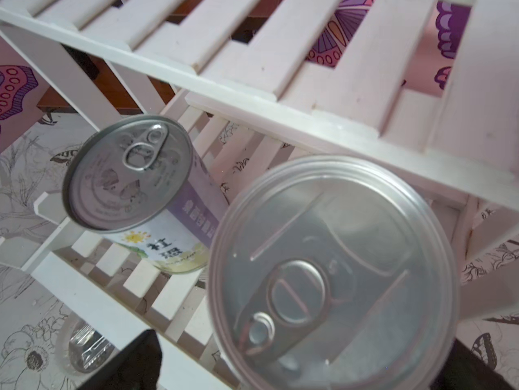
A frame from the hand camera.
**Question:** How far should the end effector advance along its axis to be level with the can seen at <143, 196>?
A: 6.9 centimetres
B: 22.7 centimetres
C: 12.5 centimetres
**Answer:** A

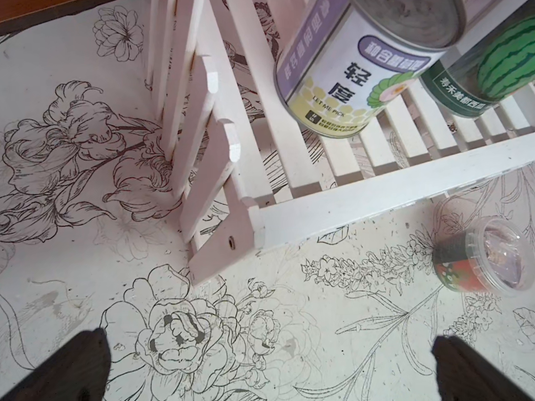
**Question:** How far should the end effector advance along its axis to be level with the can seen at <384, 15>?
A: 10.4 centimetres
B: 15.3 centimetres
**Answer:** A

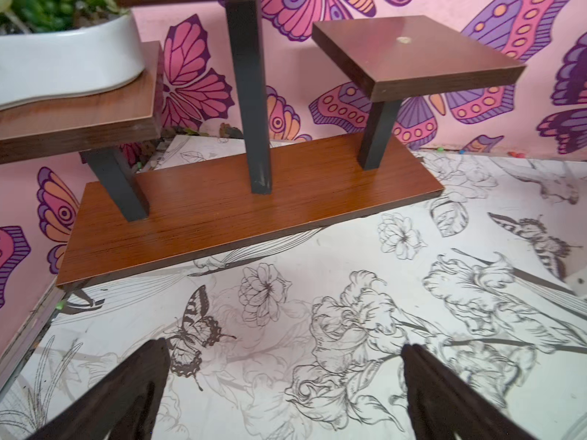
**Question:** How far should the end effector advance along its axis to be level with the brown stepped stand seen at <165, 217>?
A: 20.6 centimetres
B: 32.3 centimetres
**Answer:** A

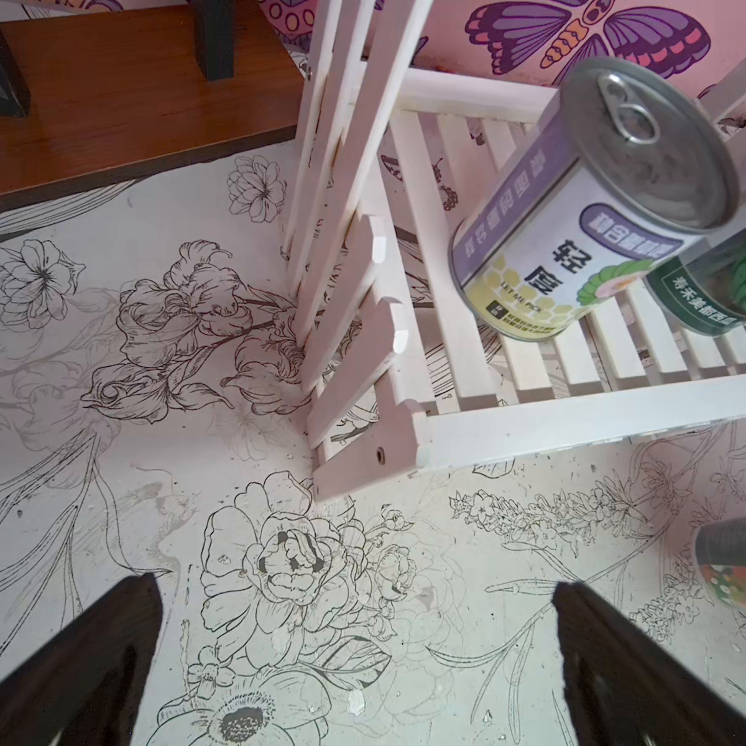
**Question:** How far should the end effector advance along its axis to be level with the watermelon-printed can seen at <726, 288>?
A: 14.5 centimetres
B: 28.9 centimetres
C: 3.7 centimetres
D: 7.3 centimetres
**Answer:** A

